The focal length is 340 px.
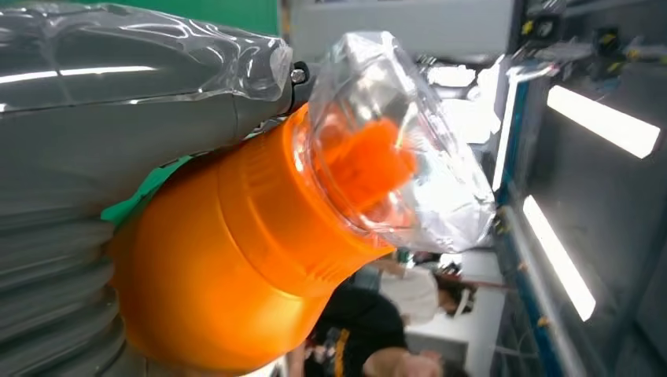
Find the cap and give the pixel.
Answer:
(393, 150)

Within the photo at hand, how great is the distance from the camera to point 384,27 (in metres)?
1.420
